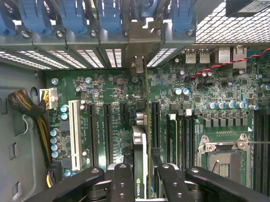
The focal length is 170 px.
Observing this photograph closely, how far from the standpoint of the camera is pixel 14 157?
155 millimetres

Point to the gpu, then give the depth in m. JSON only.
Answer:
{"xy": [140, 164], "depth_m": 0.139}

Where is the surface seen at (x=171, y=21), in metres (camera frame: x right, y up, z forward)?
(0.023, 0.050, 0.101)

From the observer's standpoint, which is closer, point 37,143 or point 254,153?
point 37,143

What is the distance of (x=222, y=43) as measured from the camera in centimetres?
18.2

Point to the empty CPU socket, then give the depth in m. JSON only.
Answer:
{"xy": [221, 153], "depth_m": 0.226}

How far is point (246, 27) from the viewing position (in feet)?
0.46

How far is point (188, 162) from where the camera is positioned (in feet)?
0.73

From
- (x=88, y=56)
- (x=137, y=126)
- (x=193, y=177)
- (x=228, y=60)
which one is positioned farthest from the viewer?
(x=228, y=60)

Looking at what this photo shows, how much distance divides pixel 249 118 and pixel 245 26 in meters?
0.14

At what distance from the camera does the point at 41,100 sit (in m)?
0.17

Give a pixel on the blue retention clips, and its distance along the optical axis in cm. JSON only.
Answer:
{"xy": [71, 17], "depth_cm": 8.8}

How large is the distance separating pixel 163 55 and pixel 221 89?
12.5 centimetres

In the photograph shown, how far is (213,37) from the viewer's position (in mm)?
162

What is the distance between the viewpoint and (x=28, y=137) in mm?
176

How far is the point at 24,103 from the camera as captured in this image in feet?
0.47

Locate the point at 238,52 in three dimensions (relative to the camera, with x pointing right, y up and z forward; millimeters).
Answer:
(121, 59, 192)

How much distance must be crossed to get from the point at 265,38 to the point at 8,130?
26.8cm

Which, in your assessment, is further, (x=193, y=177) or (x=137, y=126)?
(x=137, y=126)

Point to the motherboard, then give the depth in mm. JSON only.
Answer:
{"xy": [198, 105], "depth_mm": 222}

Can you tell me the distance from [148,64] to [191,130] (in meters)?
0.10
